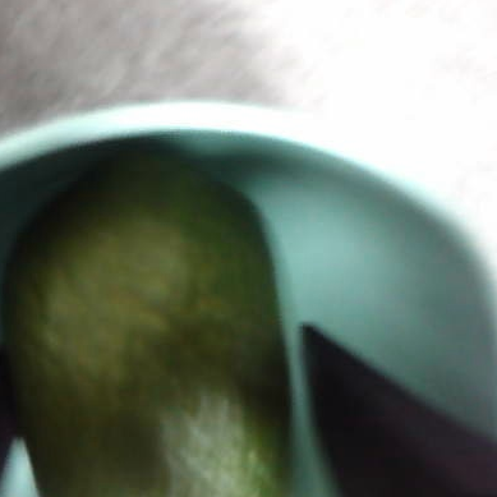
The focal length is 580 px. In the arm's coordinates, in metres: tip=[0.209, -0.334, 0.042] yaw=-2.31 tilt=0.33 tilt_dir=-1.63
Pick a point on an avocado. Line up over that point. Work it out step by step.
Avocado: pixel (146, 330)
Spot straight below the gripper: (174, 342)
Error right in the image ≈ -0.013 m
Error up in the image ≈ 0.015 m
Image right, in the arm's axes = (cos(yaw), sin(yaw)) = (cos(-2.31), sin(-2.31)) = (-0.674, -0.739)
Image up, in the arm's axes = (-sin(yaw), cos(yaw)) = (0.739, -0.674)
Move = error right * image right + error up * image up = -0.013 * (-0.674, -0.739) + 0.015 * (0.739, -0.674) = (0.020, -0.001) m
Goal = tip + move = (0.209, -0.334) + (0.020, -0.001) = (0.229, -0.335) m
Distance to move = sqrt(0.020^2 + (-0.001)^2) = 0.02002 m
Lined up before the move (within 0.02 m)? 0.02002 >= 0.02, so no
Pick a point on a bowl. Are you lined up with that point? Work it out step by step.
Bowl: pixel (390, 240)
Spot straight below the gripper: (174, 342)
Error right in the image ≈ 0.066 m
Error up in the image ≈ 0.013 m
Image right, in the arm's axes = (cos(yaw), sin(yaw)) = (cos(-2.31), sin(-2.31)) = (-0.674, -0.739)
Image up, in the arm's axes = (-sin(yaw), cos(yaw)) = (0.739, -0.674)
Move = error right * image right + error up * image up = 0.066 * (-0.674, -0.739) + 0.013 * (0.739, -0.674) = (-0.035, -0.058) m
Goal = tip + move = (0.209, -0.334) + (-0.035, -0.058) = (0.174, -0.392) m
Distance to move = sqrt((-0.035)^2 + (-0.058)^2) = 0.068 m
Lined up (within 0.02 m)? 0.068 >= 0.02, so no
